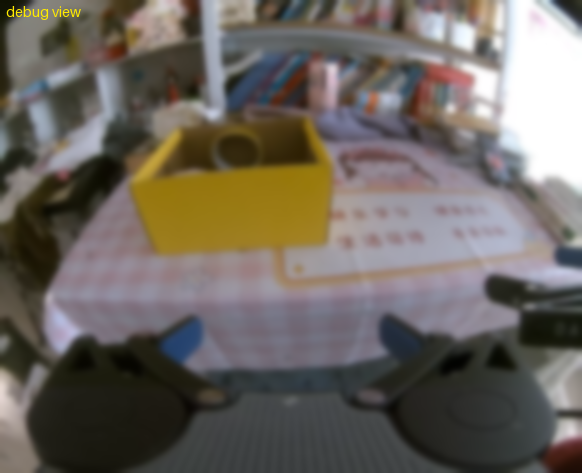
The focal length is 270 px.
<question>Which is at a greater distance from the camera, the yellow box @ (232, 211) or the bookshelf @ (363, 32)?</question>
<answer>Between the yellow box @ (232, 211) and the bookshelf @ (363, 32), the object deeper in the scene is the bookshelf.</answer>
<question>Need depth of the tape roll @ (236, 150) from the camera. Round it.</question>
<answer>In this image, the depth of the tape roll @ (236, 150) is roughly 47 centimetres.</answer>
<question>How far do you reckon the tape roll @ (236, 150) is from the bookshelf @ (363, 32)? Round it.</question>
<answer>The bookshelf @ (363, 32) lies at a distance from the tape roll @ (236, 150) of about 56 centimetres.</answer>
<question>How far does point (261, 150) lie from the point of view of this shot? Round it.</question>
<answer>The photo places point (261, 150) at a depth of 43 centimetres.</answer>
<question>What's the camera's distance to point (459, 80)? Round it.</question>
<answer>By my estimate, point (459, 80) is 69 centimetres from the camera.</answer>
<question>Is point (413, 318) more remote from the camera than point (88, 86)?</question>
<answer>nope</answer>
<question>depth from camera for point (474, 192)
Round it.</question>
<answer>The distance from the camera to point (474, 192) is 49 centimetres.</answer>
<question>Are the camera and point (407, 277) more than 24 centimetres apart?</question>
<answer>yep</answer>
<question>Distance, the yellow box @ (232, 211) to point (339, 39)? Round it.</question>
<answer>In the real scene, the yellow box @ (232, 211) and point (339, 39) are separated by 85 centimetres, point to point.</answer>
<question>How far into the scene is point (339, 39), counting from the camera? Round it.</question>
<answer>By my estimate, point (339, 39) is 73 centimetres from the camera.</answer>
